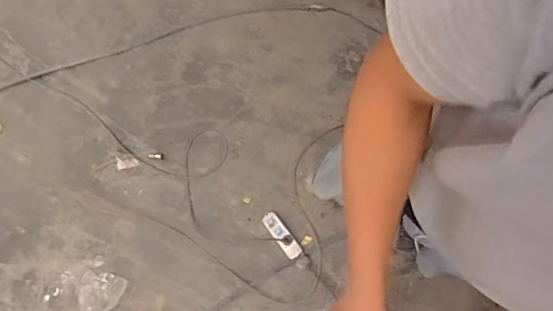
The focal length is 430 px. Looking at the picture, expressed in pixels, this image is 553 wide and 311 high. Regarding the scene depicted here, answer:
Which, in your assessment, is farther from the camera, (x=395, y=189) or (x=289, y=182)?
(x=289, y=182)

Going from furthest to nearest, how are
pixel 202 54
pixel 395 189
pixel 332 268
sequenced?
pixel 202 54, pixel 332 268, pixel 395 189

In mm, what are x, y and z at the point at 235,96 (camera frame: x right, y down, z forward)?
(-150, -212, 1572)

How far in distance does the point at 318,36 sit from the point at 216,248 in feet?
2.775

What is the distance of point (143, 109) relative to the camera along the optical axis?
1.571m

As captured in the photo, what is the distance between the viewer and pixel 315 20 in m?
1.612

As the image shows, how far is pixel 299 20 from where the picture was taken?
1.615 m

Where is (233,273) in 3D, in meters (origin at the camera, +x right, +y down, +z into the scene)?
(-0.145, 0.400, 1.469)

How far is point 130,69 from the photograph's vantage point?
5.278 feet

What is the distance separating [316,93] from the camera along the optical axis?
1575mm

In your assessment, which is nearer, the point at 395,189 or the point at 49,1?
the point at 395,189

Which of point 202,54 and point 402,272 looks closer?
point 402,272

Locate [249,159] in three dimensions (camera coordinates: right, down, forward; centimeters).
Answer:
(-9.7, 1.6, 154.0)

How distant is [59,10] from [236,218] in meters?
1.042

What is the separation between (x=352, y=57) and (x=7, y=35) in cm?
130.0

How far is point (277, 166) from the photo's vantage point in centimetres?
152.9

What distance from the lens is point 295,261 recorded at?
4.727ft

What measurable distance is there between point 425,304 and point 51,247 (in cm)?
129.8

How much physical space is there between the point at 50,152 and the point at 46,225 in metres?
0.261

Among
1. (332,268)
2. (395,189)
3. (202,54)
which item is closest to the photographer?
(395,189)

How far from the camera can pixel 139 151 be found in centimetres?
155.3

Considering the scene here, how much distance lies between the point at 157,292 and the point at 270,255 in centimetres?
40.4

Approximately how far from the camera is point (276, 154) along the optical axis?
153.7 cm
